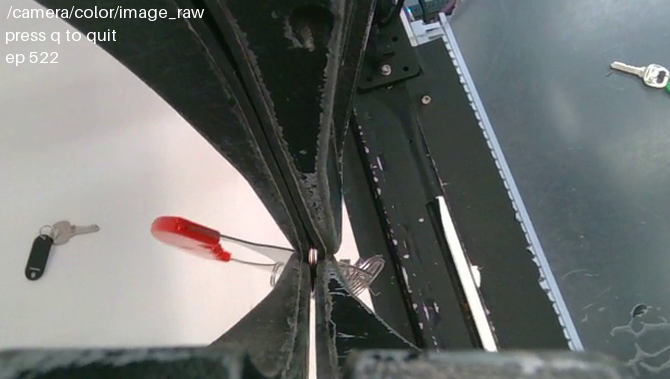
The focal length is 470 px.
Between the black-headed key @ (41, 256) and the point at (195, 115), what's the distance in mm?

482 mm

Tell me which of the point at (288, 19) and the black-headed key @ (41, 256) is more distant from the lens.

the black-headed key @ (41, 256)

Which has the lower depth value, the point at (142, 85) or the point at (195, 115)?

the point at (195, 115)

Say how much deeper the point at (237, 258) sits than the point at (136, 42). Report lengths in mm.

388 mm

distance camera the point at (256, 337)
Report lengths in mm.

81 mm

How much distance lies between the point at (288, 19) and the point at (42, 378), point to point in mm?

57 mm

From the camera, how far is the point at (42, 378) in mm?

32 mm

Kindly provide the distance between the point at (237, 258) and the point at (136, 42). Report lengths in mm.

405 mm

